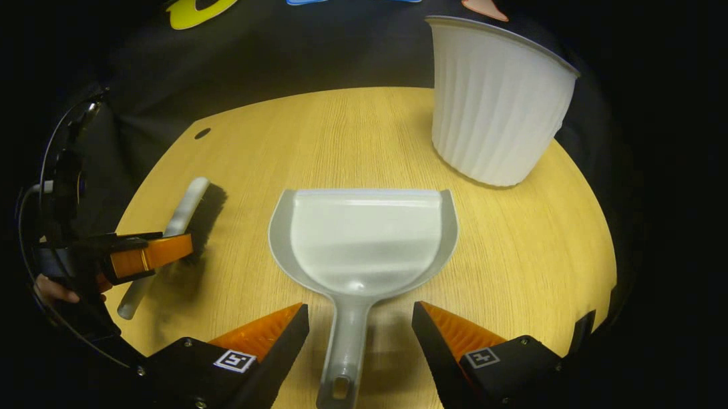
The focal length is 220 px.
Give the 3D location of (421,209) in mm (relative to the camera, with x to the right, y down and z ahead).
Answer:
(57, 6, 207)

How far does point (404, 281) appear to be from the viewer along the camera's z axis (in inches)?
6.57

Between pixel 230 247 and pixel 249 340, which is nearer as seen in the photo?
pixel 249 340

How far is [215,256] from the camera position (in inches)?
7.06

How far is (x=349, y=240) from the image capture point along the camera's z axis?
0.192m

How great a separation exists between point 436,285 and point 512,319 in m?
0.085

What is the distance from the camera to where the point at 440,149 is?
233 mm

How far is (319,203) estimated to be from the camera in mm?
213

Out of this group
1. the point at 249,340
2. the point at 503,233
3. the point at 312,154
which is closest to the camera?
the point at 249,340

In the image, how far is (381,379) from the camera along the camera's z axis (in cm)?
11.2

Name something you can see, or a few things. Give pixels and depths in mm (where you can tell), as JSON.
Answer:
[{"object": "desktop", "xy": [539, 253], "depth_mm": 160}, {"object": "white ribbed garbage bin", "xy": [496, 101], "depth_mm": 135}, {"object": "pale grey dustpan", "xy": [366, 237], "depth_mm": 193}, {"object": "broom", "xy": [182, 213]}]

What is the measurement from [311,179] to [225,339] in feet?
0.630

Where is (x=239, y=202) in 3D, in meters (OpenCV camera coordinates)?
(-0.143, -0.005, 0.216)

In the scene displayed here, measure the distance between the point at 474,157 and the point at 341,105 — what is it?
252mm

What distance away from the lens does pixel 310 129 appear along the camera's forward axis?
0.962 feet

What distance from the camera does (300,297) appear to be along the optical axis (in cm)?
15.8

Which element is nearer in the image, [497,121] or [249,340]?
[249,340]

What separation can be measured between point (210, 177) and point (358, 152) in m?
0.218
